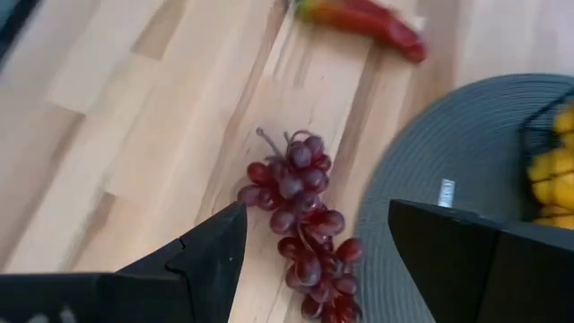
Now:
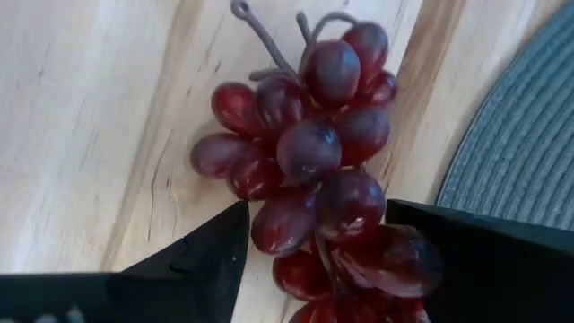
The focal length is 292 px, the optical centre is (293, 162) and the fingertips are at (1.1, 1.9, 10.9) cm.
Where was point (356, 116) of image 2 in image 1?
[311, 173]
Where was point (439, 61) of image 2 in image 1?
[356, 148]
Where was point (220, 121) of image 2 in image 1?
[250, 179]
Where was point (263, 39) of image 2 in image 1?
[269, 143]
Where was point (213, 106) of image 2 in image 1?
[247, 172]
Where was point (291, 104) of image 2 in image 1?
[284, 170]
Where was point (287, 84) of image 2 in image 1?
[281, 162]
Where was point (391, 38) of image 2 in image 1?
[329, 140]
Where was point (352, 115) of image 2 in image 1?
[309, 173]
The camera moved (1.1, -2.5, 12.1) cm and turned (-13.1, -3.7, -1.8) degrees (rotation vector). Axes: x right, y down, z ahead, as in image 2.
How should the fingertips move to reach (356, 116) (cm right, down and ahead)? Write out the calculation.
Same point in image 1: (311, 173)
Lens distortion: small, but the point shifts too little to triangulate reliably
Estimated depth ≈ 9.8 cm
Right of the camera = (x − centre x) × depth / focal length = (356 − 293) × 9.8 / 292 = 2.1 cm
Down from the camera = (y − centre y) × depth / focal length = (116 − 162) × 9.8 / 292 = -1.5 cm
Offset = (right, down, depth) − fingertips = (2.1, -1.5, 9.8) − (1.1, 1.9, 10.9) = (1.0, -3.4, -1.1) cm
Between the fingers? no
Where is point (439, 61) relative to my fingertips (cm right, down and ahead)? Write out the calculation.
Same point in image 1: (356, 148)
Lens distortion: small
Corrected for the turn = (356, 148) rotated by (13.1, 3.7, 1.8) degrees = (380, 81)
Shift in x = 380 − 439 = -59 px
Pixels from centre = 380 − 293 = 87 px
Depth = (focal length × move right − pixels from centre × move ahead) / shift = (292 × 1.1 − 87 × 12.1) / (-59) = (321.2 − 1052.7) / (-59) = -731.5 / (-59) = 12.4 cm
Right of the camera = (x − centre x) × depth / focal length = (439 − 293) × 12.4 / 292 = 6.2 cm
Down from the camera = (y − centre y) × depth / focal length = (61 − 162) × 12.4 / 292 = -4.3 cm
Offset = (right, down, depth) − fingertips = (6.2, -4.3, 12.4) − (1.1, 1.9, 10.9) = (5.1, -6.2, 1.5) cm
Between the fingers? no
